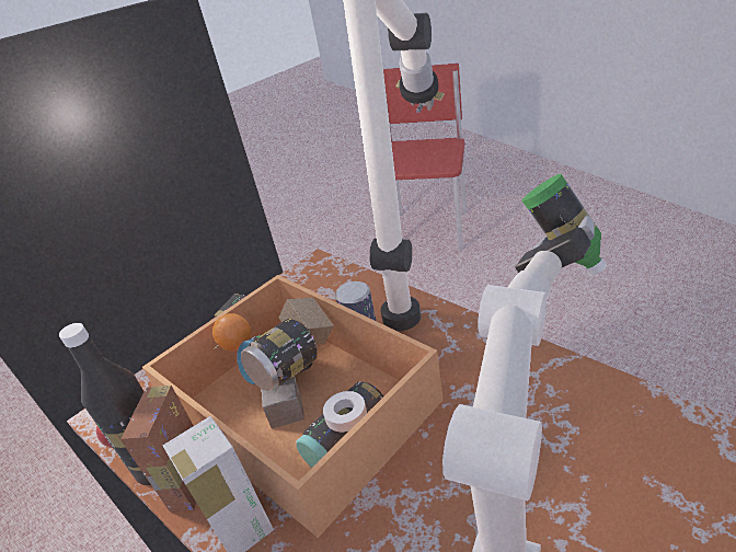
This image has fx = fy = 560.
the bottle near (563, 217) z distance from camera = 79 centimeters
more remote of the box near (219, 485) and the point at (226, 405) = the point at (226, 405)
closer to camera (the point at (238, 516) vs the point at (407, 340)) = the point at (238, 516)
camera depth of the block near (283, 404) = 94 centimeters
